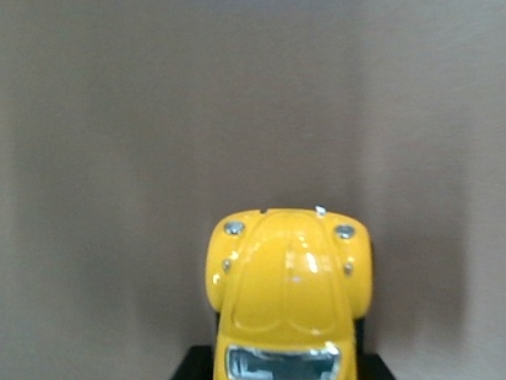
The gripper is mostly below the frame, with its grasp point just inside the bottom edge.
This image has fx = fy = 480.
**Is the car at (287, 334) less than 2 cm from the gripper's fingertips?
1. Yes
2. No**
2

